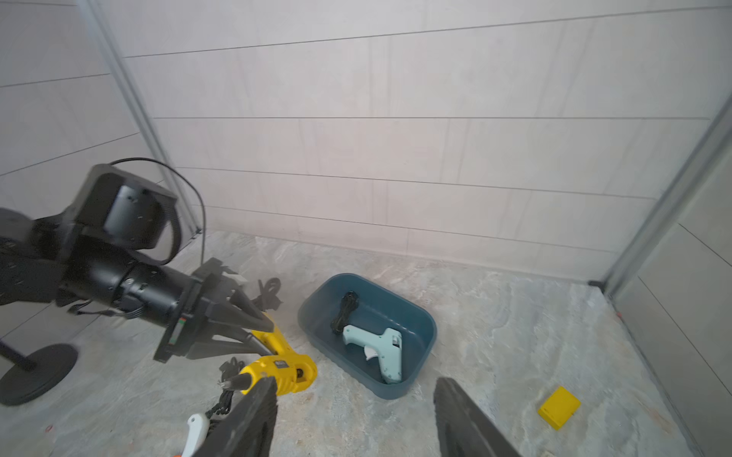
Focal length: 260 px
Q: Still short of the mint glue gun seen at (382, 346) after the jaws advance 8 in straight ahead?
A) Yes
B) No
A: A
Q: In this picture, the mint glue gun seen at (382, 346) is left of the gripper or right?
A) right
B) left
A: A
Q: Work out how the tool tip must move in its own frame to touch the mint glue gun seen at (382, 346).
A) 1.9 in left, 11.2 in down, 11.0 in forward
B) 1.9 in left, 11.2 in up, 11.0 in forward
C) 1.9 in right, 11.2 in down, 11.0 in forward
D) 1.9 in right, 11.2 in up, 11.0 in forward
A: C
